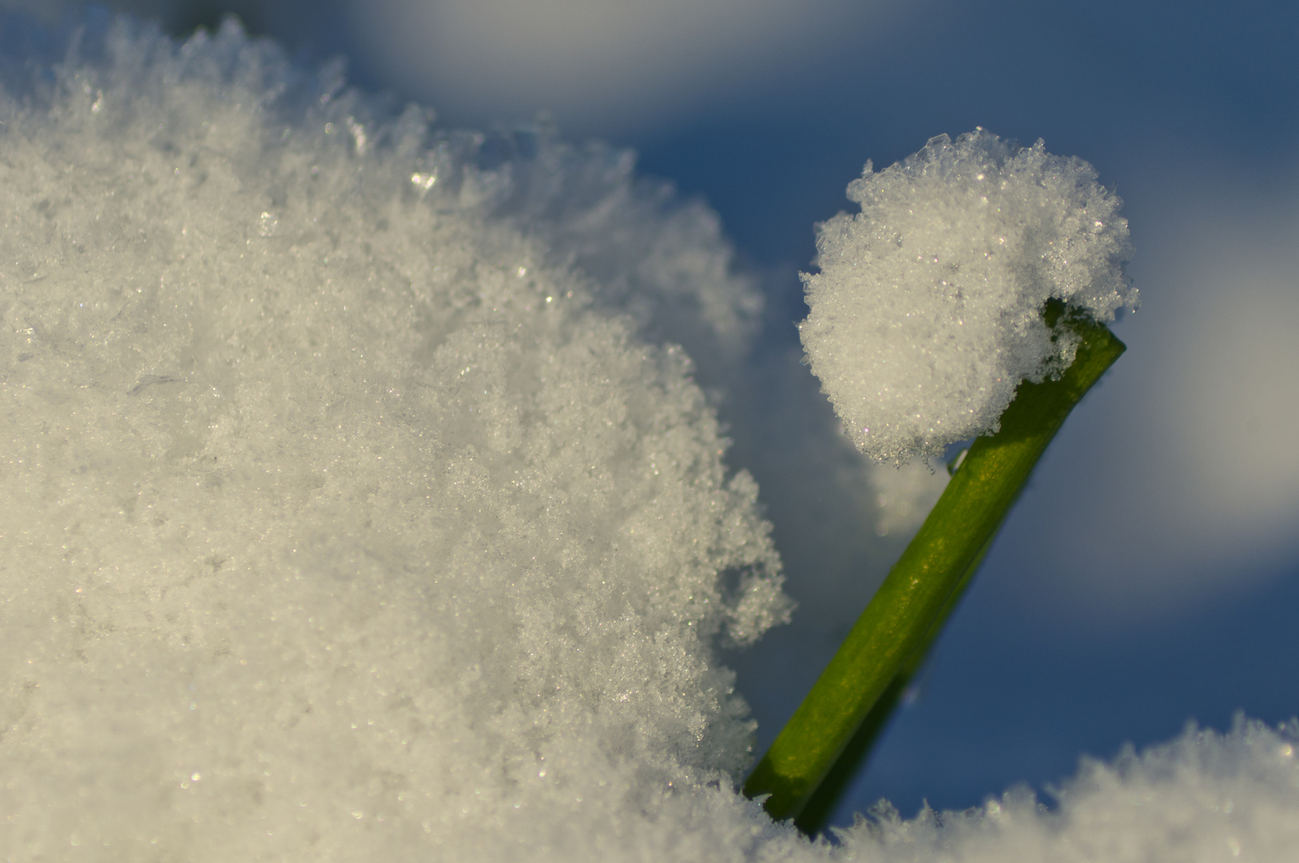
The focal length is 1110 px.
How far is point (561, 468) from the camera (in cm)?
7.2
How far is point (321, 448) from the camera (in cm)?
6.7
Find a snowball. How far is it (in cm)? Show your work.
Pixel: (956, 288)
Endpoints: (834, 406), (1086, 164)
Span in the image = √((1086 - 834)² + (406 - 164)²) = 349 px
Actual span ≈ 2.0 cm
Depth = focal length × actual span / span in the image = 1110 × 2.0 / 349 = 6.4 cm
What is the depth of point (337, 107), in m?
0.086
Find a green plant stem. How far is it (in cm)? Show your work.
Pixel: (923, 582)
Endpoints: (768, 809), (1099, 325)
Span in the image = √((1099 - 768)² + (809 - 325)²) = 586 px
Actual span ≈ 3.4 cm
Depth = focal length × actual span / span in the image = 1110 × 3.4 / 586 = 6.4 cm
